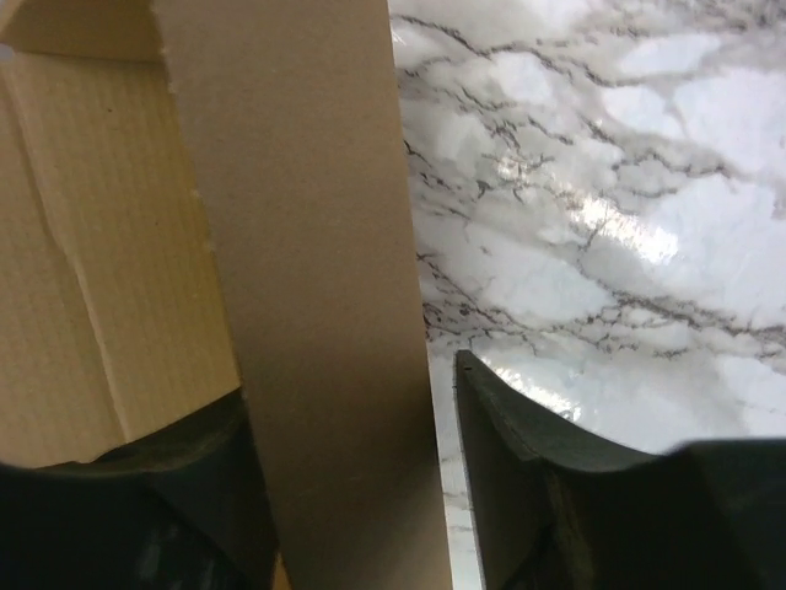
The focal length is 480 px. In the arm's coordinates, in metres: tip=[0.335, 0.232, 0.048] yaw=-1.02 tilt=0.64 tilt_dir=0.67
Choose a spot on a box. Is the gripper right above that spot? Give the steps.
Box: pixel (265, 125)
Spot straight below the gripper: (376, 361)
Gap right in the picture ~ -0.011 m
Gap up in the picture ~ 0.063 m
Picture right, in the arm's axes = (cos(yaw), sin(yaw)) = (cos(-1.02), sin(-1.02)) = (0.523, -0.852)
Picture up, in the arm's axes = (-sin(yaw), cos(yaw)) = (0.852, 0.523)
Move = gap right * picture right + gap up * picture up = -0.011 * (0.523, -0.852) + 0.063 * (0.852, 0.523) = (0.048, 0.042) m
New position = tip + move = (0.335, 0.232) + (0.048, 0.042) = (0.383, 0.274) m
Distance to move = sqrt(0.048**2 + 0.042**2) = 0.064 m
Lined up (within 0.02 m)? 0.064 >= 0.02, so no
